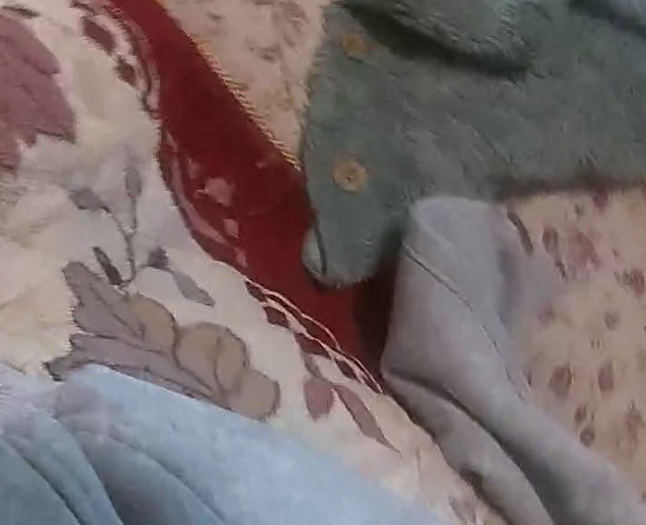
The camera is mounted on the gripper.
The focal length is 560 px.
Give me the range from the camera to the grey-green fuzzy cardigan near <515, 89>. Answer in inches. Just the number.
18.7

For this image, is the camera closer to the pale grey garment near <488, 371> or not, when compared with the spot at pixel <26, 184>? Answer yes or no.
no

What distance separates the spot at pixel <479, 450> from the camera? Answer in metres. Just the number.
0.372

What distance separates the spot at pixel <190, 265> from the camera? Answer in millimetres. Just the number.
364

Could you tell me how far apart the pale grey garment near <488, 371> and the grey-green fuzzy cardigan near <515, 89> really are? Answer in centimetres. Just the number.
25.9

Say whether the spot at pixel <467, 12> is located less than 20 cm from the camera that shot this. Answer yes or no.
no

